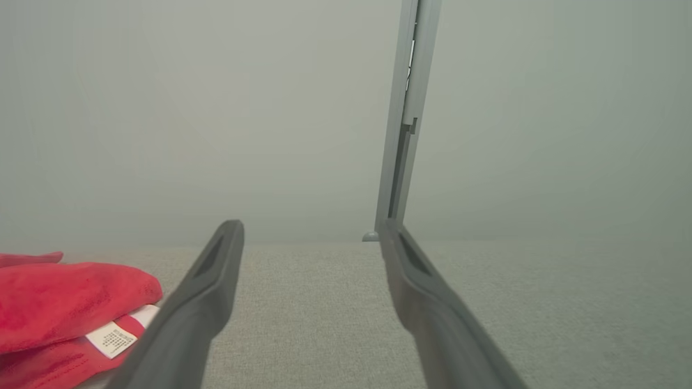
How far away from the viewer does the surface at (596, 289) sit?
Approximately 41.9 cm

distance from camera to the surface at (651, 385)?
Approximately 28.9 cm

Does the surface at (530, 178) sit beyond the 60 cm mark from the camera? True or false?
True

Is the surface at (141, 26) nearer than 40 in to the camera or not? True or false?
True

